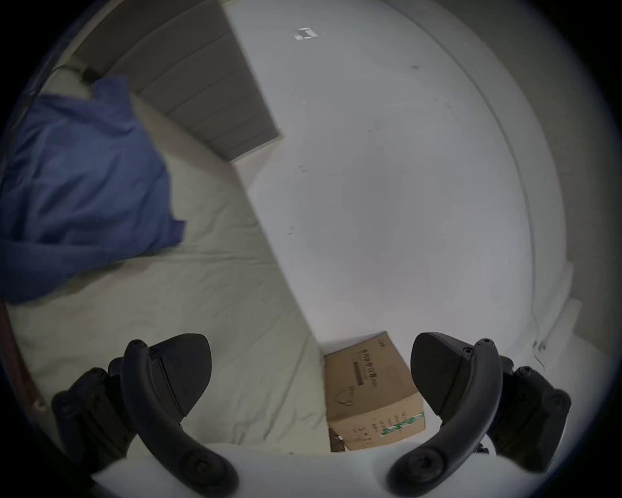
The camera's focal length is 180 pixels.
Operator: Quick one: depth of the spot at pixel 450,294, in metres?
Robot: 1.139 metres
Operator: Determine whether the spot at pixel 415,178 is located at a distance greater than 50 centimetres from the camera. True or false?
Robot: true
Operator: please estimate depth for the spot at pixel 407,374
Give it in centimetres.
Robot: 74.7 centimetres
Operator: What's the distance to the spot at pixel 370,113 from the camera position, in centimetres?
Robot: 101.3 centimetres
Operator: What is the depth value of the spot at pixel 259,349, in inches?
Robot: 18.6 inches
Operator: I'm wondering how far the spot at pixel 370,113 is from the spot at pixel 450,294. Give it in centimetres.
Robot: 146.1 centimetres
